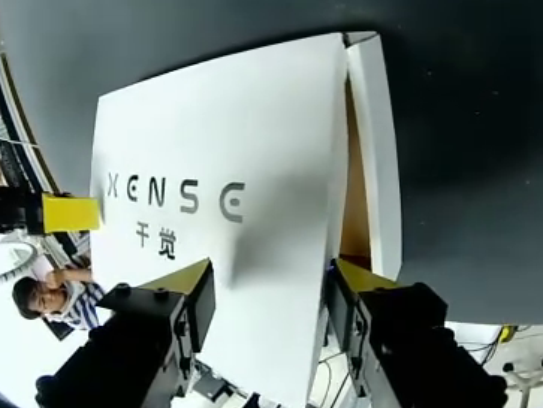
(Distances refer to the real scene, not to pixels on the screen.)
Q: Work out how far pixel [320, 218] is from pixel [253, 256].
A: 3.1 cm
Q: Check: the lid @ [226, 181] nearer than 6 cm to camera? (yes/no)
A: no
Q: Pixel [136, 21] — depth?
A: 19.2 cm
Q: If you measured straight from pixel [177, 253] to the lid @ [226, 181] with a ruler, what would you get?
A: 5.9 cm
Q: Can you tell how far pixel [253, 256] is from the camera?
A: 11.3 cm
